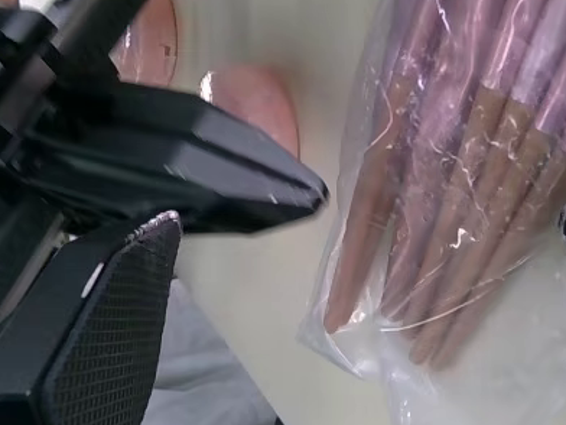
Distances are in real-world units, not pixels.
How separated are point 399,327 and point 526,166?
48 mm

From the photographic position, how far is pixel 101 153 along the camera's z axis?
117 mm

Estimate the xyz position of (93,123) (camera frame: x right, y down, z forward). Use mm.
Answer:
(-41, -20, 125)

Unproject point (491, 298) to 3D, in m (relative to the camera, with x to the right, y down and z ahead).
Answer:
(0.040, 0.016, 0.106)

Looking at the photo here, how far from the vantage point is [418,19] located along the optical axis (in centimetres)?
10.8

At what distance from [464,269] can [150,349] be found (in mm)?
60

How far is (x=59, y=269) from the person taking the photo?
2.89 inches

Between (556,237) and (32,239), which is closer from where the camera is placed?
(556,237)

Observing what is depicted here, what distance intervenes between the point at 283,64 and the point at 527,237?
96 millimetres

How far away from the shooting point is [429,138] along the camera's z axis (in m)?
0.111

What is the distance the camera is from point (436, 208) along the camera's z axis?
0.365ft

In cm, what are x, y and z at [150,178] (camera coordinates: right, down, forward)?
(-2.6, -0.7, 11.4)

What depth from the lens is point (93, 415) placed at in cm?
6.7

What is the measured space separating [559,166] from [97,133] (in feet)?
0.300

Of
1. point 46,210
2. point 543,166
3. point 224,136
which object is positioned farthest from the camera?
point 46,210

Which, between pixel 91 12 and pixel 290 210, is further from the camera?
pixel 91 12

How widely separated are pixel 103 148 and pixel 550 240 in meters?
0.088

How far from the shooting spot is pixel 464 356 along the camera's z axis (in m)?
0.114

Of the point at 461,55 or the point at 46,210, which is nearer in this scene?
the point at 461,55

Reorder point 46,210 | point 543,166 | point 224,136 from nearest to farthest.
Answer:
point 543,166 < point 224,136 < point 46,210

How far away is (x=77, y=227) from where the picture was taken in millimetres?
141

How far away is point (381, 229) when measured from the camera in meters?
0.126

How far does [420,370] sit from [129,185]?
0.074 metres
